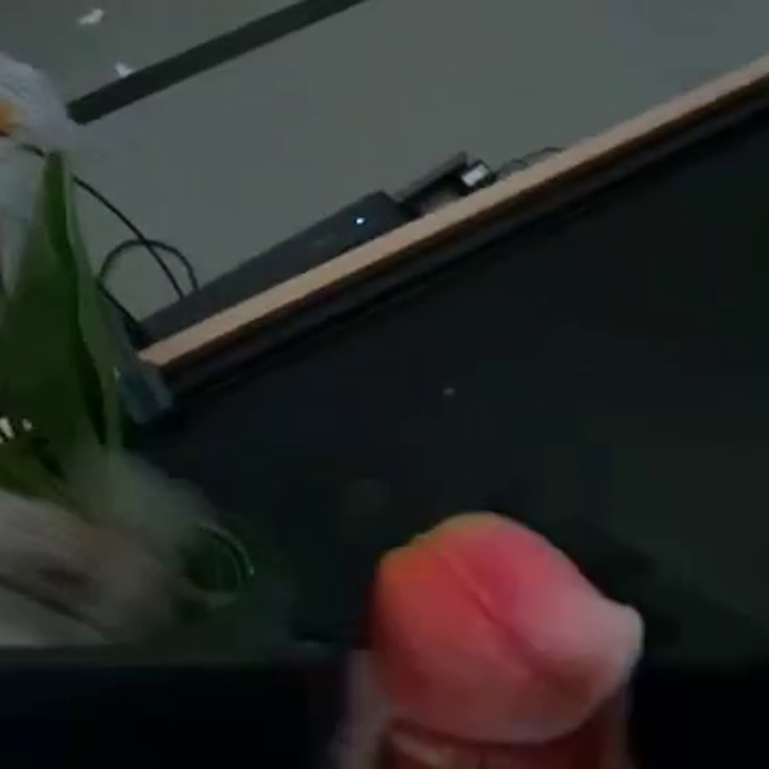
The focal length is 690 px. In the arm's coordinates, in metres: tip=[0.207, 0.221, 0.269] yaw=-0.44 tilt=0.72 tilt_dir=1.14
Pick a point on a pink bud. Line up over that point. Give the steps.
Pink bud: pixel (503, 637)
Going straight down, the gripper lands at: (404, 617)
Offset right in the picture ≈ 0.004 m
Offset up in the picture ≈ -0.020 m
Picture right, in the arm's axes = (cos(yaw), sin(yaw)) = (cos(-0.44), sin(-0.44)) = (0.905, -0.426)
Picture up, in the arm's axes = (-sin(yaw), cos(yaw)) = (0.426, 0.905)
Move = offset right × picture right + offset up × picture up = 0.004 × (0.905, -0.426) + (-0.020) × (0.426, 0.905) = (-0.005, -0.020) m
Goal = tip + move = (0.207, 0.221) + (-0.005, -0.020) = (0.202, 0.201) m
Length of the move = √((-0.005)² + (-0.020)²) = 0.021 m
Already lined up (within 0.02 m)? 0.021 ≥ 0.02, so no
